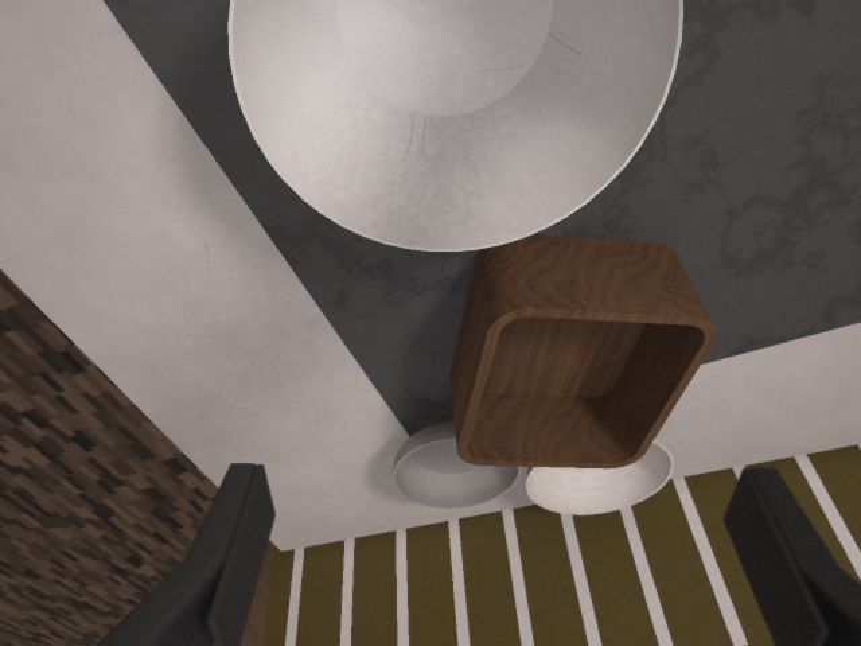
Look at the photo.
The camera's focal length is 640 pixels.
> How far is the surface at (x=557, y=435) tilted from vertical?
approximately 0°
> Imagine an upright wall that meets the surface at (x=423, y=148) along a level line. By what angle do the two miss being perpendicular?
approximately 58°
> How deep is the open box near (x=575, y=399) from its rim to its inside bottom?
approximately 0.065 m
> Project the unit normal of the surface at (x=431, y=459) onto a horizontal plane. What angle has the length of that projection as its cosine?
approximately 90°
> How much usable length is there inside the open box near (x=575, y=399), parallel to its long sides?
approximately 0.150 m
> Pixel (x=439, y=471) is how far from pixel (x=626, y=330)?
approximately 0.229 m
